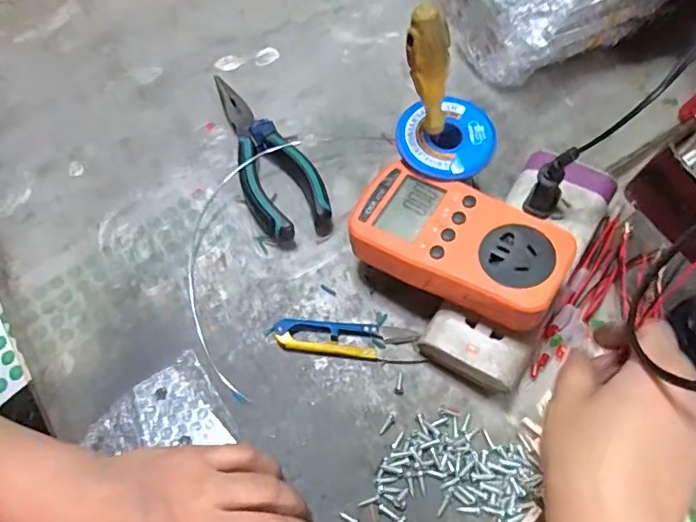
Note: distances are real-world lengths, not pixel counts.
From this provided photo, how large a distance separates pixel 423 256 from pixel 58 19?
1.281 ft

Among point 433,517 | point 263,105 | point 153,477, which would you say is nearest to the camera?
point 153,477

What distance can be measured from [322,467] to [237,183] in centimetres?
21.0

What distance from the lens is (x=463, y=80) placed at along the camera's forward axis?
1.484 feet

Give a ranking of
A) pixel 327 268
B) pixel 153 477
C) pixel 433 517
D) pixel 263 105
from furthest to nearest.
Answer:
pixel 263 105 → pixel 327 268 → pixel 433 517 → pixel 153 477

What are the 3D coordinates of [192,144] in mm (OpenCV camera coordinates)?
(-121, -90, 412)

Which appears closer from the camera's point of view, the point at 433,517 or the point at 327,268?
the point at 433,517

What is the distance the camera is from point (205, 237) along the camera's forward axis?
14.91 inches

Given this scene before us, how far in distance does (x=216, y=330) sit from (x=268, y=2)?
0.30m

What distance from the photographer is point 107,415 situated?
1.022 feet

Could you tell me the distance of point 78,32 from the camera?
458 millimetres

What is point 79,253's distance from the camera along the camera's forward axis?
0.37 m

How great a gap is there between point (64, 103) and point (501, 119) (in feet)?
1.16

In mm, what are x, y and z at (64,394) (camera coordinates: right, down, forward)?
(-182, 86, 326)

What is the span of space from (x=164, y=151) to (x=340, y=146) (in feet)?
0.44

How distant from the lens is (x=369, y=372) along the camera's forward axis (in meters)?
0.34

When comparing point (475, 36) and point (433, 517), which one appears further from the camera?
point (475, 36)

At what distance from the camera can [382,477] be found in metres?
0.31

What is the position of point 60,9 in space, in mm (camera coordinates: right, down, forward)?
(-250, -218, 468)

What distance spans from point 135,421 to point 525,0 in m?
0.38

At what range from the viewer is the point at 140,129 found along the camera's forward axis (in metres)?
0.42

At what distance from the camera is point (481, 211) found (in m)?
0.32
